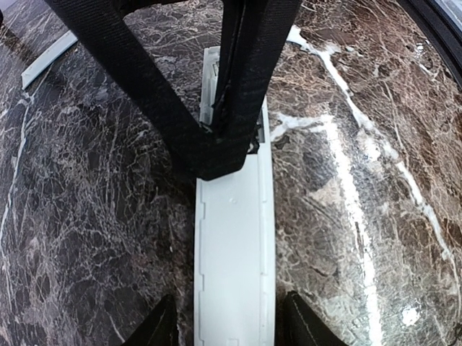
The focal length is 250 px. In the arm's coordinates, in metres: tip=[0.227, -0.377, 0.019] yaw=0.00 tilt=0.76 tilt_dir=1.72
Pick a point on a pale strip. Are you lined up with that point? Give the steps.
Pale strip: at (47, 58)
Going straight down, the gripper lands at: (230, 305)
Error right in the picture ≈ -0.173 m
Error up in the picture ≈ 0.186 m
Picture right, in the arm's axes = (cos(yaw), sin(yaw)) = (cos(0.00), sin(0.00)) = (1.000, 0.000)
Picture up, in the arm's axes = (-sin(yaw), cos(yaw)) = (0.000, 1.000)
Move = error right × picture right + error up × picture up = -0.173 × (1.000, 0.000) + 0.186 × (0.000, 1.000) = (-0.173, 0.186) m
Goal = tip + move = (0.227, -0.377) + (-0.173, 0.186) = (0.054, -0.191) m
Length of the move = √((-0.173)² + 0.186²) = 0.254 m
Lined up (within 0.02 m)? 0.254 ≥ 0.02, so no
